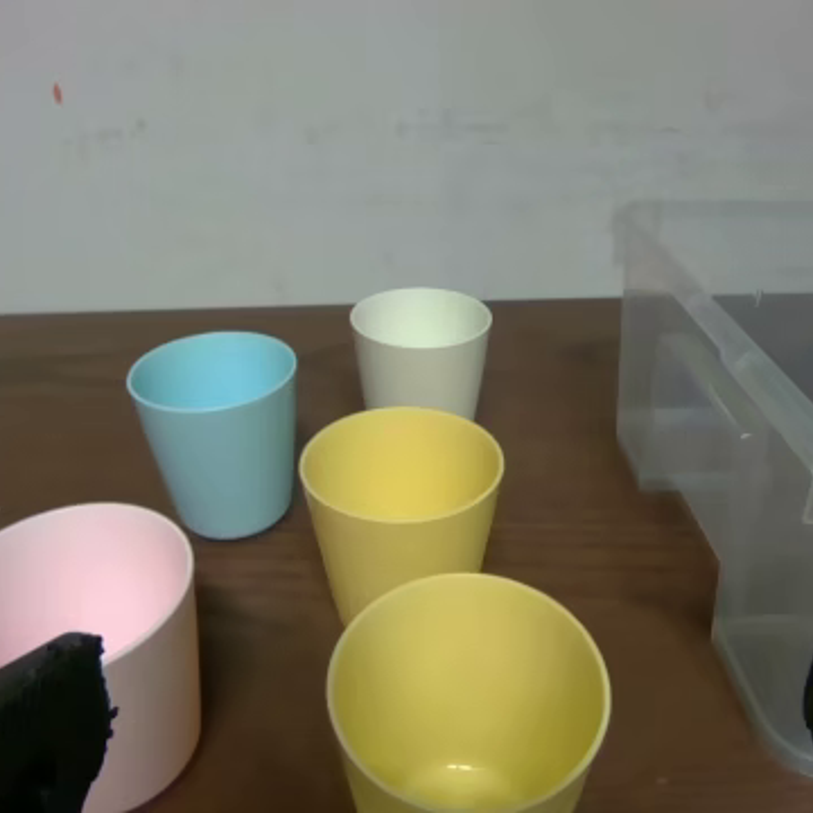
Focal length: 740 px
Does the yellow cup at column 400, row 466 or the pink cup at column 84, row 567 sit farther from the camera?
The yellow cup is further away.
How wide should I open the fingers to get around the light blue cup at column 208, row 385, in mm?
I'd estimate 66 mm.
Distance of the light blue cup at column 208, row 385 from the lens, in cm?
Depth: 36.3 cm.
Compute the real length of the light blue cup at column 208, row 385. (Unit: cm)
It's 9.9 cm long.
